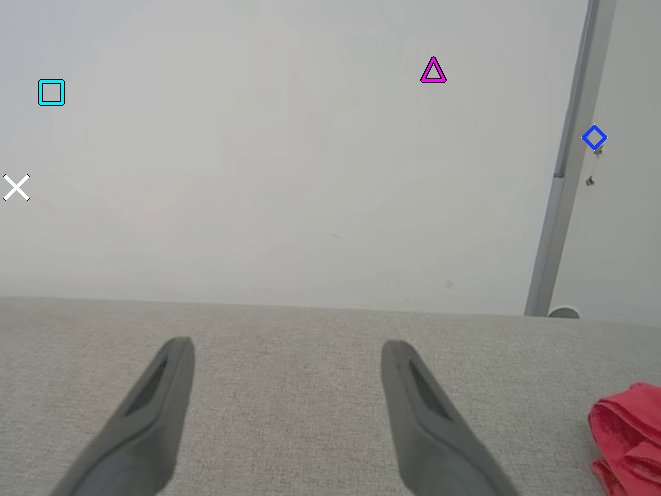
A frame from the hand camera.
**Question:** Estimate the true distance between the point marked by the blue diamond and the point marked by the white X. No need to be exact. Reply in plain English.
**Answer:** It comes to 74 centimeters.

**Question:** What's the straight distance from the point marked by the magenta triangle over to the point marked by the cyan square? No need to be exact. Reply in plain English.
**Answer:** Around 46 centimeters, point to point.

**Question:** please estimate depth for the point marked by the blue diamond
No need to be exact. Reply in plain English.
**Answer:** It's roughly 61 centimeters from the lens.

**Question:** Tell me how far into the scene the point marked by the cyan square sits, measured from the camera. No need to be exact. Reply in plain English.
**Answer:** I'd say 55 centimeters.

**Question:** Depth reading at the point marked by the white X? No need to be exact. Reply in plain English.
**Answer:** Maybe 59 centimeters.

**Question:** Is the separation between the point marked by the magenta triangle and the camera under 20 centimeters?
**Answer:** No

